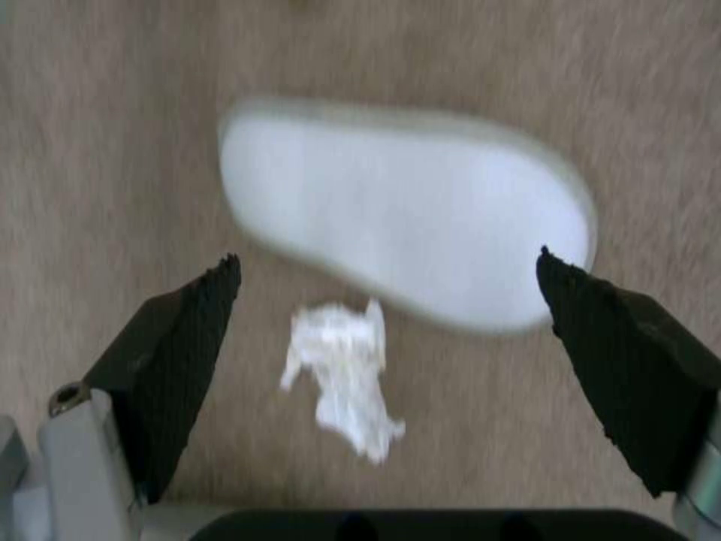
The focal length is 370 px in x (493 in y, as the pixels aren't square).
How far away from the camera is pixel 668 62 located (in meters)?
0.231

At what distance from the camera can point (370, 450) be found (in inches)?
11.37

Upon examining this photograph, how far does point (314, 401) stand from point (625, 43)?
11.55 inches

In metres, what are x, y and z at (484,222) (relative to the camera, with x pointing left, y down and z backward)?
(-0.087, -0.025, -0.252)

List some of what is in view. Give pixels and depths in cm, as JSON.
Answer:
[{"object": "slipper", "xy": [405, 210], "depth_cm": 26.2}, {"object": "crumpled tissue", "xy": [342, 376], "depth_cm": 28.3}]

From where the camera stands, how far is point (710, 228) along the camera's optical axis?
9.20 inches

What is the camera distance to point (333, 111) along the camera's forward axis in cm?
27.6

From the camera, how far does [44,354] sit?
357 millimetres

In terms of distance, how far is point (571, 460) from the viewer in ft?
0.865

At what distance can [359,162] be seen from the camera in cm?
26.5

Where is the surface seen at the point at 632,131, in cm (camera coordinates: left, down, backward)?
(-18.1, -6.9, -23.9)

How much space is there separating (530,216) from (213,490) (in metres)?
0.319

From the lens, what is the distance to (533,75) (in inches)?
9.77

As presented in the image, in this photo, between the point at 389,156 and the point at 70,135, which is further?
the point at 70,135

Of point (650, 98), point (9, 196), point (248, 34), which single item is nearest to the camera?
point (650, 98)

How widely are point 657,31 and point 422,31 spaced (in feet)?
0.491

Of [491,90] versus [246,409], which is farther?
[246,409]

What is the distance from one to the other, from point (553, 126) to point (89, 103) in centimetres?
38.2
